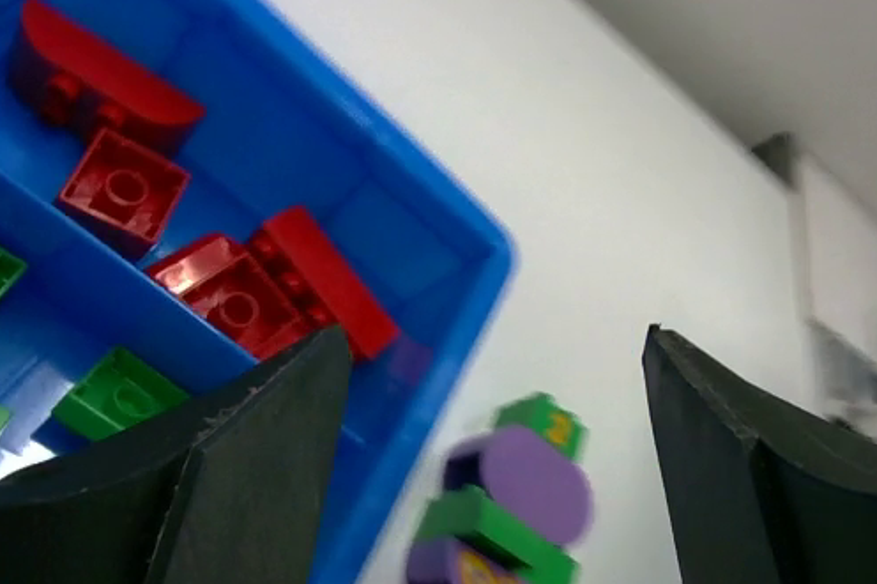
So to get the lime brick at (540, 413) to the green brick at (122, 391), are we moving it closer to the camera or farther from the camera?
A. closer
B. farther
A
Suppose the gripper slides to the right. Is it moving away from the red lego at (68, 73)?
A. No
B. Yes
B
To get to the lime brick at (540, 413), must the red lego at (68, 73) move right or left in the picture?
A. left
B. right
B
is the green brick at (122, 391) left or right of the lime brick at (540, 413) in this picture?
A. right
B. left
B
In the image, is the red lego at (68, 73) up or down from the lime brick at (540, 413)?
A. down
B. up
B
